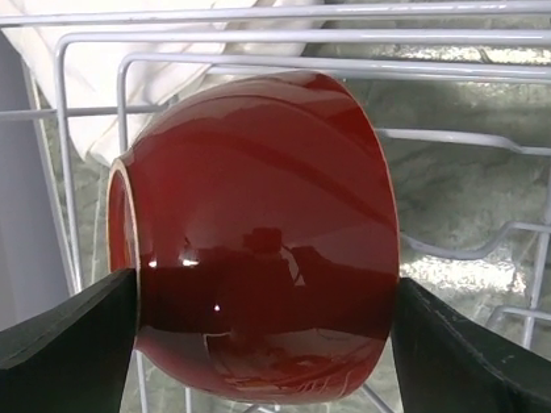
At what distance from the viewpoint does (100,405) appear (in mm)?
116

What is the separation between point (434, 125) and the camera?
0.21 m

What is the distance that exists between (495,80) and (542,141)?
29 millimetres

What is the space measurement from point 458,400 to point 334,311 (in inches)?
1.83

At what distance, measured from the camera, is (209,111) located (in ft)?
0.47

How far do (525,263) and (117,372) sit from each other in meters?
0.16

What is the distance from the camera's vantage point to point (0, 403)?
7.6 centimetres

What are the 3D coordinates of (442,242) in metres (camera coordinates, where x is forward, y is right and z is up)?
(0.224, 0.073, -0.016)

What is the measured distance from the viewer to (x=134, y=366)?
35.3cm

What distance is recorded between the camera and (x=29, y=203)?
1.249 feet

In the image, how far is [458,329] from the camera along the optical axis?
9.9 cm

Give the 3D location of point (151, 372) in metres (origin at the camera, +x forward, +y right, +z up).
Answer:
(0.346, -0.084, -0.113)

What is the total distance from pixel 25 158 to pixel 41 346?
0.32 meters

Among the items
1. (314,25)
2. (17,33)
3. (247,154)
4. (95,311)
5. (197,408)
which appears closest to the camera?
(95,311)

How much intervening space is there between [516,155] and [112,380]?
0.546 ft

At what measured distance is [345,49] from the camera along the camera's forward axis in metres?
0.22

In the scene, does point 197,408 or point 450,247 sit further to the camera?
point 197,408

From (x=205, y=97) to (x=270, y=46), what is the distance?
3.34 inches

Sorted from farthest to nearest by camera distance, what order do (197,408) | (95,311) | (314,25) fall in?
(197,408) → (314,25) → (95,311)

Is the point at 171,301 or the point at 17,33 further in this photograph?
the point at 17,33

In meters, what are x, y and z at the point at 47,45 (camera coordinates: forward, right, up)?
(0.290, -0.126, 0.089)

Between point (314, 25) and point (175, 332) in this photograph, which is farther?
point (314, 25)

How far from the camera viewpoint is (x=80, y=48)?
10.67 inches
